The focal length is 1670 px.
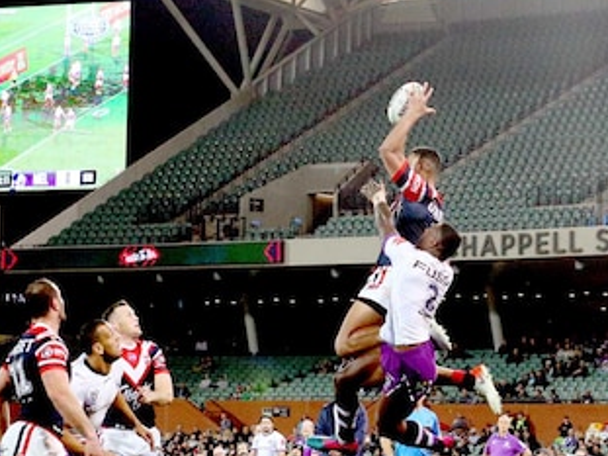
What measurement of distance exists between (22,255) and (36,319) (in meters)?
46.6

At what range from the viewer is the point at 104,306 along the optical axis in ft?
200

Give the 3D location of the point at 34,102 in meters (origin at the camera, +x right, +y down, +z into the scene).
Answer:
(-8.27, -3.84, 51.36)

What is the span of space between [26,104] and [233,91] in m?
14.1

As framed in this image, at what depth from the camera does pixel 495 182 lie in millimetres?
51919

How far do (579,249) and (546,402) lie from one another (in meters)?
4.53

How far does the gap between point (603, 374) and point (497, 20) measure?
69.3 feet

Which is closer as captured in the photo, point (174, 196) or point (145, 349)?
point (145, 349)

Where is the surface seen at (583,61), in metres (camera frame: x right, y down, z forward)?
(9.84, -5.85, 58.48)

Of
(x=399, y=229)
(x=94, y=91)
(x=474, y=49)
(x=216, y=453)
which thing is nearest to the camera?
(x=399, y=229)

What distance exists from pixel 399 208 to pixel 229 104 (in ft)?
171

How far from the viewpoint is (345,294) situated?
184ft

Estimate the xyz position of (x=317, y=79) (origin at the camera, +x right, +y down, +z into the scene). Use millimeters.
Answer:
(524, -5644, 63368)

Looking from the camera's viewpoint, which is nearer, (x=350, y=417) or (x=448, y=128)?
(x=350, y=417)

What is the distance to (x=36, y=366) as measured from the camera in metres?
10.7

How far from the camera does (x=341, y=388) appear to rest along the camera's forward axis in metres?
12.1

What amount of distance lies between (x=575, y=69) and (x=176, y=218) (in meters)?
14.8

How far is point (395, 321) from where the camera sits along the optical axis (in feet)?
38.4

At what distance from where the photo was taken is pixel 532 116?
55.5 m

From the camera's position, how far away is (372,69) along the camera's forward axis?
205 ft

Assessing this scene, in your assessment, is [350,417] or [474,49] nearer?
[350,417]

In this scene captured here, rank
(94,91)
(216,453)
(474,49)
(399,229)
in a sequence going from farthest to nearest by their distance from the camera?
(474,49) > (94,91) > (216,453) > (399,229)

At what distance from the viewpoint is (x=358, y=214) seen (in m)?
53.9
